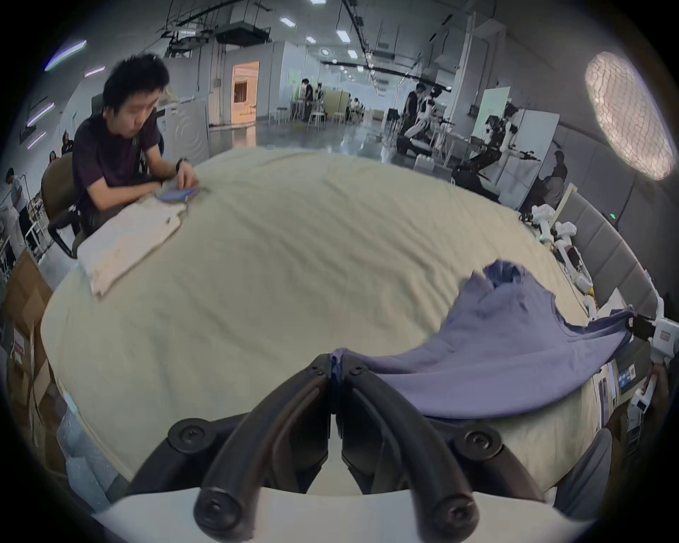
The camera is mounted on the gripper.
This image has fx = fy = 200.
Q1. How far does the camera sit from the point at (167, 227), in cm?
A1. 30.3cm

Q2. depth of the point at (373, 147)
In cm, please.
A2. 348.3cm

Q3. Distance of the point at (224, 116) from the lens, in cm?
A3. 451.8cm

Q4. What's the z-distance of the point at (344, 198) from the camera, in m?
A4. 0.486m

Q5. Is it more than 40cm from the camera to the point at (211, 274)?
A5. no

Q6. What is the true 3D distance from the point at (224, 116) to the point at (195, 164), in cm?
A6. 522.7cm

